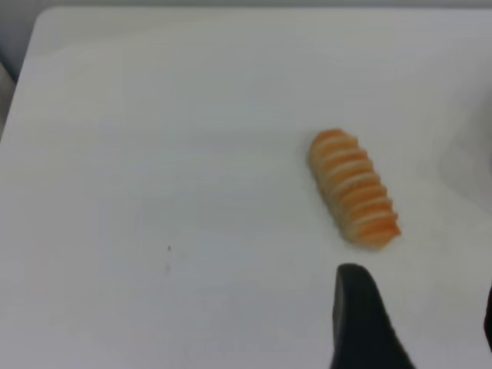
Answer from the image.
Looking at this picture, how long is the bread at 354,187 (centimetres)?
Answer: 14.7 centimeters
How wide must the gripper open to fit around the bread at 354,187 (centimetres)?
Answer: 6.5 centimeters
